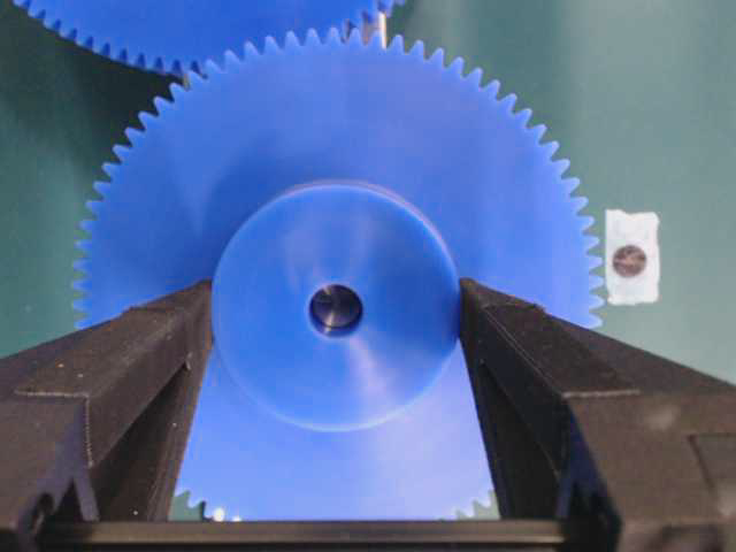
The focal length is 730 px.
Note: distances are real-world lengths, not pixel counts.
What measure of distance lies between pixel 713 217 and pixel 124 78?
193mm

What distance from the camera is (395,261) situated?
0.15 meters

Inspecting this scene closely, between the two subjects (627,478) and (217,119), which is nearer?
(627,478)

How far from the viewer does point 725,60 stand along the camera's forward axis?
0.22 metres

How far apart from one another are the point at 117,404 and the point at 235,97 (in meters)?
0.07

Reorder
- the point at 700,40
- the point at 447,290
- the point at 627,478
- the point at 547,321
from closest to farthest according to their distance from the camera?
the point at 627,478, the point at 547,321, the point at 447,290, the point at 700,40

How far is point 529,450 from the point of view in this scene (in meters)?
0.13

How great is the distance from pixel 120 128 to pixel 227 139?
0.320ft

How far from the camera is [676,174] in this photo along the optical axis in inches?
9.04

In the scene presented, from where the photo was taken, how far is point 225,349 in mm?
155

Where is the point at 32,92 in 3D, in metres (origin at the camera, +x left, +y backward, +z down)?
(0.104, -0.236, -0.058)

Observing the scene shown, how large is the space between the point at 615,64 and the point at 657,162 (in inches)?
1.31

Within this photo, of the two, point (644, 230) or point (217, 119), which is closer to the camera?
point (217, 119)

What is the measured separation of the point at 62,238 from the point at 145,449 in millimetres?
137

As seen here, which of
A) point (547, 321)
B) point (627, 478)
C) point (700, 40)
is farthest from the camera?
point (700, 40)

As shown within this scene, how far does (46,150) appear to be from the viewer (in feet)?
0.79

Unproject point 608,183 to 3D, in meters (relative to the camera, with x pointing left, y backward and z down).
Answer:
(-0.081, -0.232, -0.028)

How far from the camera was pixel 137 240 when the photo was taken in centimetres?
16.0

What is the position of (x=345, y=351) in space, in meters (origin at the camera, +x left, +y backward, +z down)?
(0.002, -0.155, 0.017)

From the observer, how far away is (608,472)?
0.09m

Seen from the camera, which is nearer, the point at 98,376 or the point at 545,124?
the point at 98,376

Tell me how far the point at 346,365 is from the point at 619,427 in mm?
73

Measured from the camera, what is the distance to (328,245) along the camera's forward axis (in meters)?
0.15
